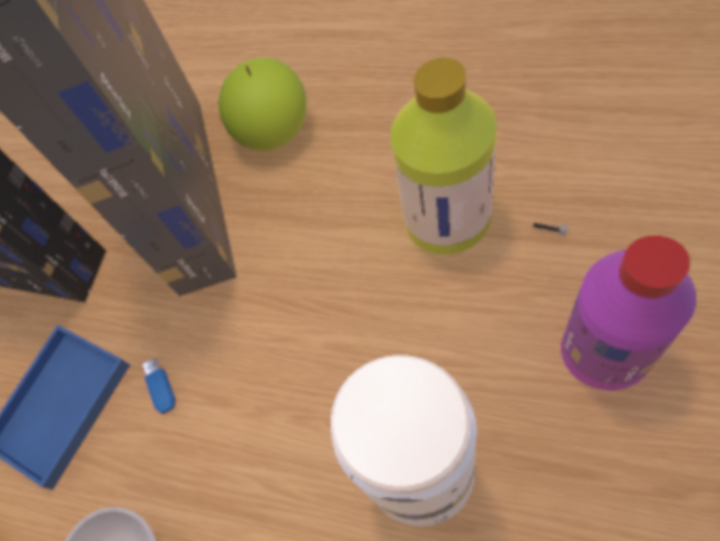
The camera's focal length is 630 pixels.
Which is nearest the camera out of the plug at (160, 388) and the surface at (623, 359)? Answer: the surface at (623, 359)
How far into the scene is the jar at (406, 438), counting from the camera (centimetres)? Answer: 30.3 cm
Tell me how far it is between the plug at (160, 388) and the jar at (406, 438). Use centimetres. Answer: 25.6 cm
In terms of distance from the camera, by what margin does the surface at (29, 163) exceed the surface at (710, 105) (centimetres)? Answer: 9.8 cm
From where this photo was taken, how far away is the surface at (199, 274) (centimetres)? Answer: 51.1 cm
